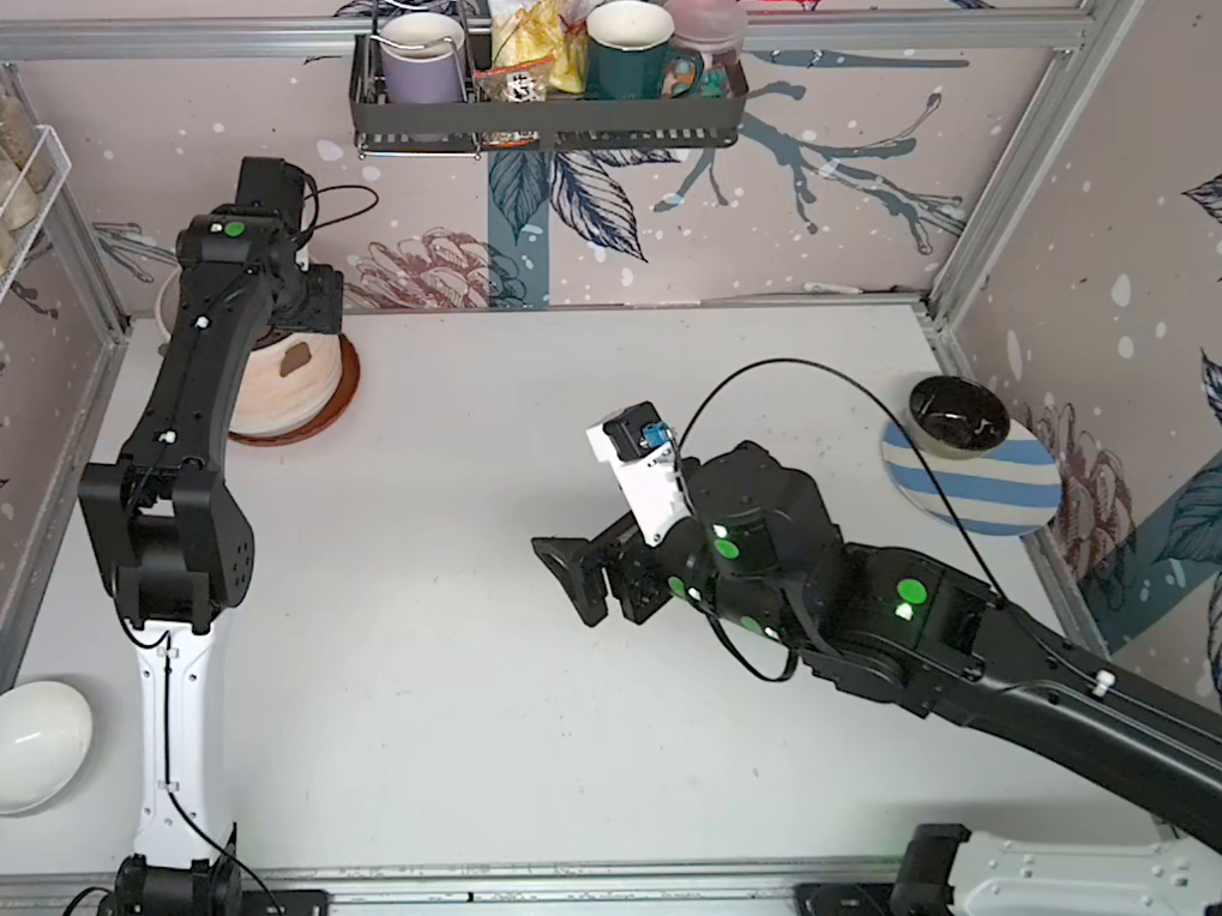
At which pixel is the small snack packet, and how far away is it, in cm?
(512, 84), 86.0 cm
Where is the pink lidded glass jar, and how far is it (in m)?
(709, 23), 0.862 m
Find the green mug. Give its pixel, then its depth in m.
(630, 44), 0.807 m
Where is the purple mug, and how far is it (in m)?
(422, 53), 0.810 m
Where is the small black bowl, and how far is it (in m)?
(952, 416), 1.078 m
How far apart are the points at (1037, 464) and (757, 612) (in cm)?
72.8
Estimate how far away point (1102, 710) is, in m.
0.444
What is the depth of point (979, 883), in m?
0.613
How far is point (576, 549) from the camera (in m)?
0.603
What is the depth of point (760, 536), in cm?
49.8
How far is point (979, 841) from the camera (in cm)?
64.9
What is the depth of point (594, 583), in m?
0.605
